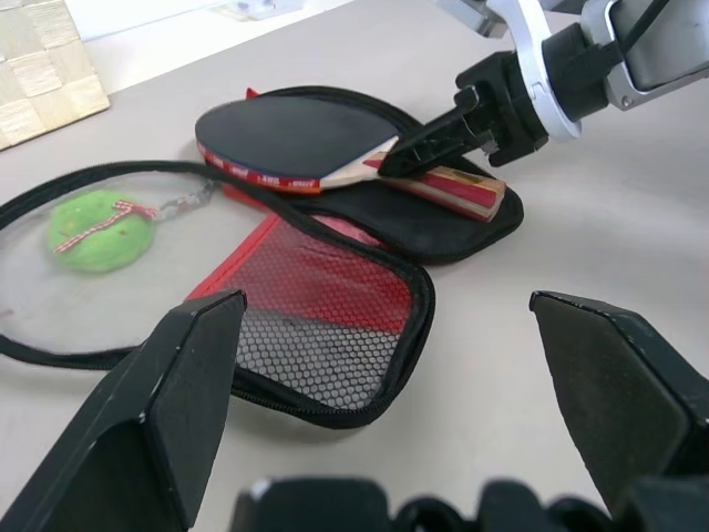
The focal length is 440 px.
Which lies at a shorter distance from the camera: the surface at (173, 498) or the table tennis paddle located at (294, 140)?
the surface at (173, 498)
Which lies at a shorter distance from the camera: the surface at (370, 106) or the case located at (332, 333)?
the case located at (332, 333)
Which lies at a shorter distance from the camera: the surface at (379, 135) or the surface at (119, 321)?
the surface at (119, 321)
Please tell me the depth of the surface at (280, 223) as seen from the camera.
0.260 meters
The surface at (207, 245) from the case located at (332, 333), distance?
0.100 meters
What depth does the camera see the surface at (207, 245) at?
0.256 meters
